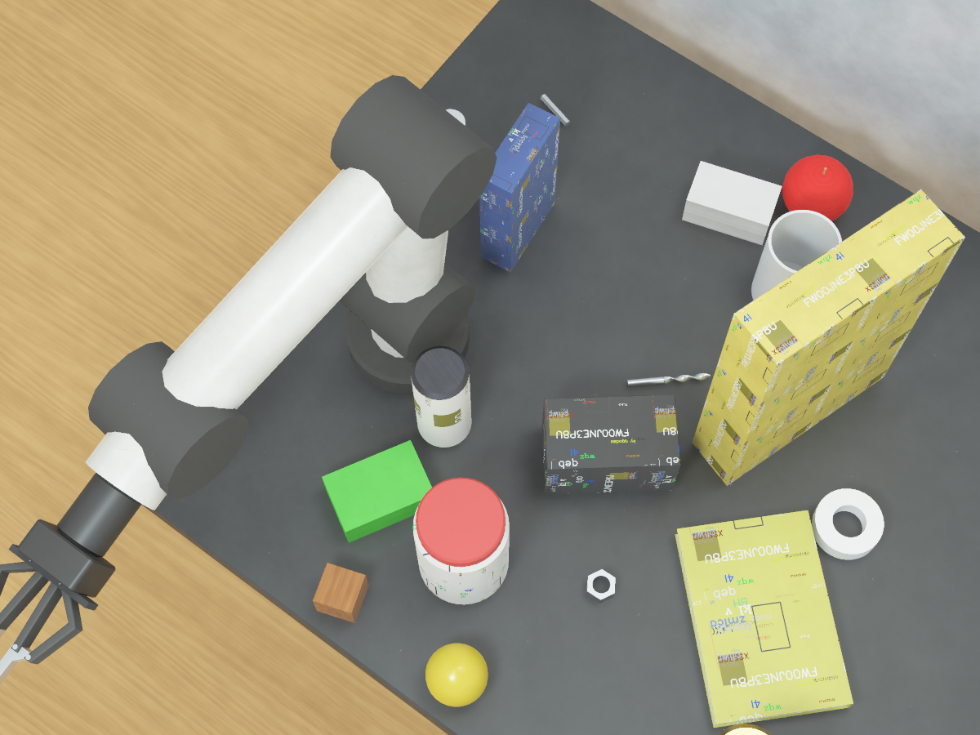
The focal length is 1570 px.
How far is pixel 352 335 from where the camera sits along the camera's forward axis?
5.073ft

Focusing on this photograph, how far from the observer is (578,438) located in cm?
146.0

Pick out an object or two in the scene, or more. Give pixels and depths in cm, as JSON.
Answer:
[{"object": "jar", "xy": [461, 541], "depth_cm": 135.9}]

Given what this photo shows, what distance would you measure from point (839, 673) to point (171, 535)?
1.121 meters

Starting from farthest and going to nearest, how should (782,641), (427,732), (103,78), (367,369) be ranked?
(103,78) > (427,732) > (367,369) > (782,641)

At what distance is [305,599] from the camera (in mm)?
1479

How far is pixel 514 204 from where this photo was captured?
148.7 centimetres

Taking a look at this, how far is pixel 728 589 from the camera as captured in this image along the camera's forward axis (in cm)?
146.0

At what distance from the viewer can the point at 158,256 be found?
2417mm

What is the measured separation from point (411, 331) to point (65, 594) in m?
0.378

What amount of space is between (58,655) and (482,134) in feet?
3.304

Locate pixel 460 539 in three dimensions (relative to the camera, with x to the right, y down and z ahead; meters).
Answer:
(-0.026, 0.149, 1.360)

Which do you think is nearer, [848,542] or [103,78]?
[848,542]

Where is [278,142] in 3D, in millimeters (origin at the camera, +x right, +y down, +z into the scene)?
(-336, -357, 2494)

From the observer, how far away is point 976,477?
59.91 inches

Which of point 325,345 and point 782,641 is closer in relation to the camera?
point 782,641

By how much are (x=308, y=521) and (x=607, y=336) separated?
350 millimetres

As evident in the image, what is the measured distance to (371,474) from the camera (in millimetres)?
1490
